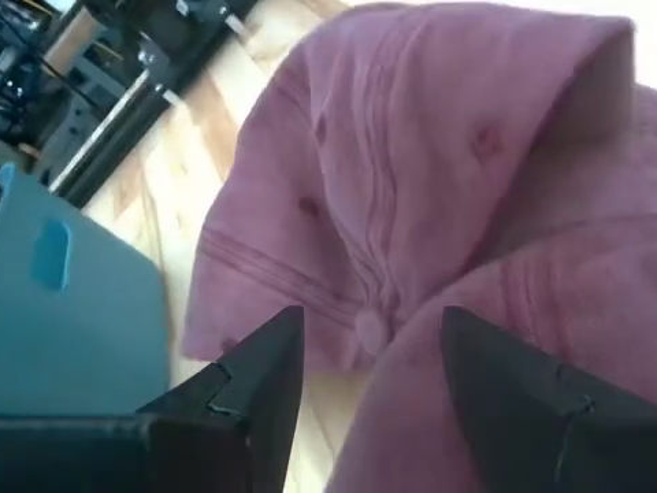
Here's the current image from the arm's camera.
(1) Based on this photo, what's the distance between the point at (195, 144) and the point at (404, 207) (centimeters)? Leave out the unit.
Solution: 33.6
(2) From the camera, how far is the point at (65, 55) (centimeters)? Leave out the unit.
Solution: 148.2
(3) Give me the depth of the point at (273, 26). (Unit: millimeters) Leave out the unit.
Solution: 425
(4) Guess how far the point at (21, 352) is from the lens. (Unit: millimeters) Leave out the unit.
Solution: 201
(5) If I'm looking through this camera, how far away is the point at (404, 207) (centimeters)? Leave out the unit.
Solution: 12.8
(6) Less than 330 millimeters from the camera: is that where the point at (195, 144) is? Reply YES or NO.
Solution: NO
